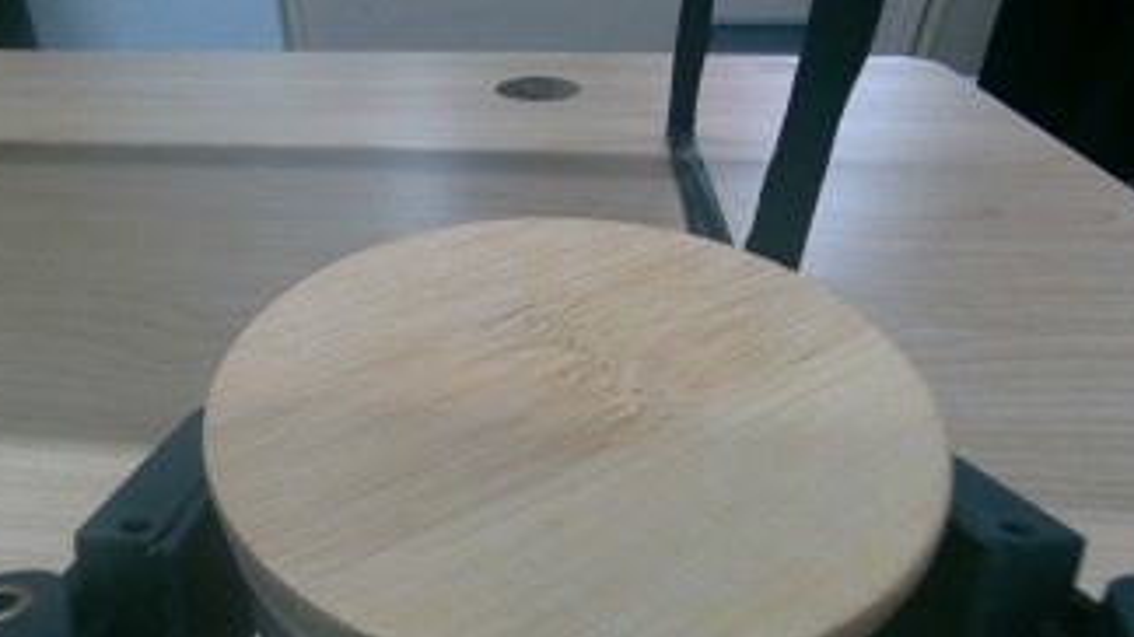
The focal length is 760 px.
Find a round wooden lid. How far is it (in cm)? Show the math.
Pixel: (575, 449)
Edge pixels: (209, 444), (947, 482)
Size in pixels = sqrt((947 - 209)**2 + (482 - 444)**2) = 739 px
Physical size ~ 6.2 cm
Depth = focal length * physical size / size in pixels = 760 * 6.2 / 739 = 6.4 cm
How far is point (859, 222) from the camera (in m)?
0.303
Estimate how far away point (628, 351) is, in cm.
7.6
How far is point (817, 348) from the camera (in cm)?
7.6
